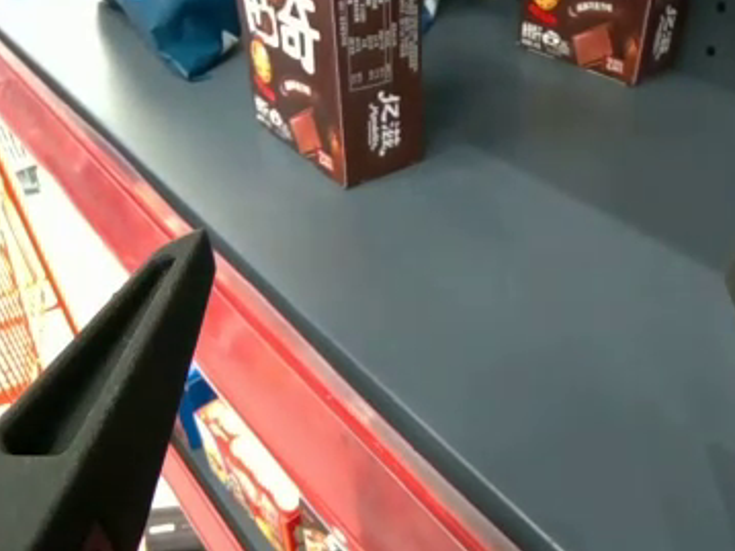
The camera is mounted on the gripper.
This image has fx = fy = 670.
If you measured straight from the spot at pixel x=658, y=191 to the grey shelf board at pixel x=596, y=318 with a ruler, what would you get? Give it in inches. Approximately 4 in.
What distance is the grey shelf board at pixel x=596, y=318 from the camera at? Give it in inches. Somewhere near 10 in.
The spot at pixel x=275, y=160 from the spot at pixel x=482, y=443, distance? Give it in inches. Best guess: 8 in.
I'd like the distance from the camera to the spot at pixel x=676, y=46. Give it in inches. Around 16 in.
Which is farther from the spot the photo was taken from, the spot at pixel x=658, y=191 or the spot at pixel x=482, y=443? It's the spot at pixel x=658, y=191.
I need the actual distance from the spot at pixel x=109, y=82 to the spot at pixel x=373, y=214, not the on-screen one. Give it in inches. Straight line: 9 in.
Estimate how far from the lens the spot at pixel x=275, y=160 is. Give it in inches. Around 14 in.
